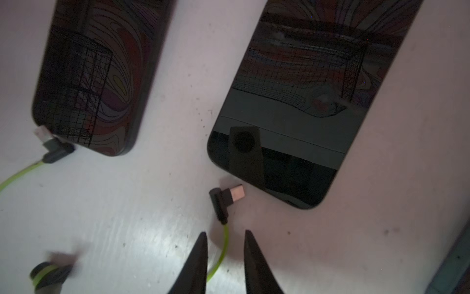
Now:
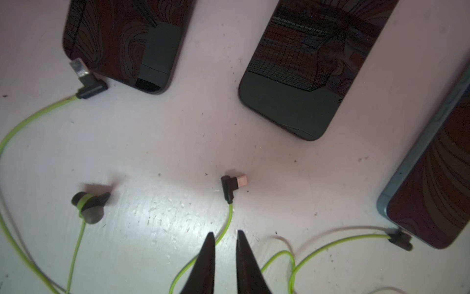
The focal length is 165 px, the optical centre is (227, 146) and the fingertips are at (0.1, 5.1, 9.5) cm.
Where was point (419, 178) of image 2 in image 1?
out of view
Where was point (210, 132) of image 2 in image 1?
[179, 195]
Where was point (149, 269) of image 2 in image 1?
out of view
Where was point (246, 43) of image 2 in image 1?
[217, 92]
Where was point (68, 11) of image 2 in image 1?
[38, 82]
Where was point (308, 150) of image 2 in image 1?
[305, 218]
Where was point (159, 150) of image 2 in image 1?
[123, 216]
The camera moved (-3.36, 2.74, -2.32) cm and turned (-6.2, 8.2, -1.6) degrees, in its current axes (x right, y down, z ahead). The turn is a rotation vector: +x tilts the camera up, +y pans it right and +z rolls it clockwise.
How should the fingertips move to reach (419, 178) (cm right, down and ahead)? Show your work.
Same point in image 1: out of view, so can't triangulate
Estimated depth ≈ 13.2 cm
Right of the camera ≈ 15.5 cm
Down from the camera ≈ 2.4 cm
Offset = (right, down, depth) − fingertips = (15.5, 2.4, 13.2) − (0.1, 5.1, 9.5) = (15.4, -2.7, 3.7) cm
If I closed now, would that point be between the fingertips? no
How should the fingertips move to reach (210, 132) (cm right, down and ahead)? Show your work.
Same point in image 1: (179, 195)
Lens distortion: small
Corrected for the turn = (179, 195) rotated by (6.2, -8.2, 1.6) degrees = (153, 176)
Shift in x = 153 − 210 = -57 px
Pixels from centre = 153 − 227 = -74 px
Depth = (focal length × move right − pixels from centre × move ahead) ÷ shift = (165 × (-3.36) − (-74) × (-2.32)) ÷ (-57) = (-554.4 − 171.68) ÷ (-57) = -726.08 ÷ (-57) = 12.7 cm
Right of the camera = (x − centre x) × depth ÷ focal length = (210 − 227) × 12.7 ÷ 165 = -1.3 cm
Down from the camera = (y − centre y) × depth ÷ focal length = (132 − 146) × 12.7 ÷ 165 = -1.1 cm
Offset = (right, down, depth) − fingertips = (-1.3, -1.1, 12.7) − (0.1, 5.1, 9.5) = (-1.4, -6.2, 3.2) cm
If I closed now, would that point be between the fingertips? no
